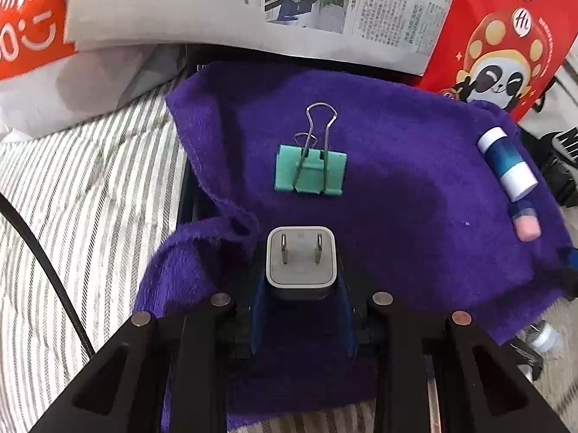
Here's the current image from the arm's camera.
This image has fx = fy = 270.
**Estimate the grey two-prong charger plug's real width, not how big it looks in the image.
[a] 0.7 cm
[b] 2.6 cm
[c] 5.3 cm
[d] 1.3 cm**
[b]

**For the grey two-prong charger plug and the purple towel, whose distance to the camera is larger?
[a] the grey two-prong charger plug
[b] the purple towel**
[b]

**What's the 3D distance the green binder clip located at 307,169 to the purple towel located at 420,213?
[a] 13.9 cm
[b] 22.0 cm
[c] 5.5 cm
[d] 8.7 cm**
[d]

